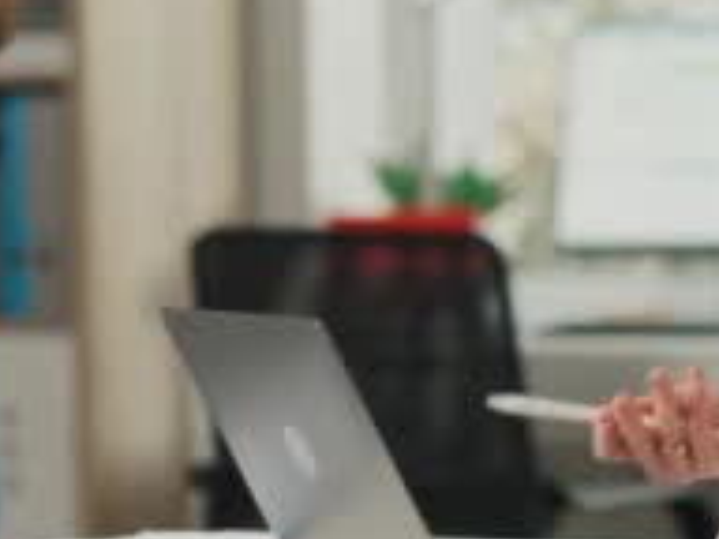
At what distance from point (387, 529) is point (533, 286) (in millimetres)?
2938

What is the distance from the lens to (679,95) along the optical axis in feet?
16.1

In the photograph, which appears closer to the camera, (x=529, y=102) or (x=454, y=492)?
(x=454, y=492)

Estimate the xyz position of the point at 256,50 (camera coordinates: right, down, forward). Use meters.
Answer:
(-0.15, -0.32, 5.07)

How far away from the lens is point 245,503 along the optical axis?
14.6 feet

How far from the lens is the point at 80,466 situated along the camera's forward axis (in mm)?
4791

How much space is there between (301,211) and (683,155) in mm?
579

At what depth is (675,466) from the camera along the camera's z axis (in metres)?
2.51

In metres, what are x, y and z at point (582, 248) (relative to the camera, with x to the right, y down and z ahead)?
(0.32, -0.03, 4.91)

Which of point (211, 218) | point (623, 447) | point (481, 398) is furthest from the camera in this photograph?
point (211, 218)

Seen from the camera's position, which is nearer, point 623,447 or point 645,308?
point 623,447

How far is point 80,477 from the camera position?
479cm

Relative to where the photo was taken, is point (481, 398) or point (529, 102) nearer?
point (481, 398)

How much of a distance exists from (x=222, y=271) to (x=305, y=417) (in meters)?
2.10

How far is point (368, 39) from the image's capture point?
5239 millimetres

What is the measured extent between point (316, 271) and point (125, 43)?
63 centimetres

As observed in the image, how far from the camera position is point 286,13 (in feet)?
16.5

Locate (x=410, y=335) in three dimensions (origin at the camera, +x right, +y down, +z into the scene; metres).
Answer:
(0.06, 0.08, 4.30)

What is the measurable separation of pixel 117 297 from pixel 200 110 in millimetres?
322

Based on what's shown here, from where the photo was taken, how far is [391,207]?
16.4 feet

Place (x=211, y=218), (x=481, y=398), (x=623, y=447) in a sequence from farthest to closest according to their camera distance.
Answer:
(x=211, y=218)
(x=481, y=398)
(x=623, y=447)

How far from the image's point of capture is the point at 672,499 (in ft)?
14.2

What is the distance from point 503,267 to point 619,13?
40.3 inches
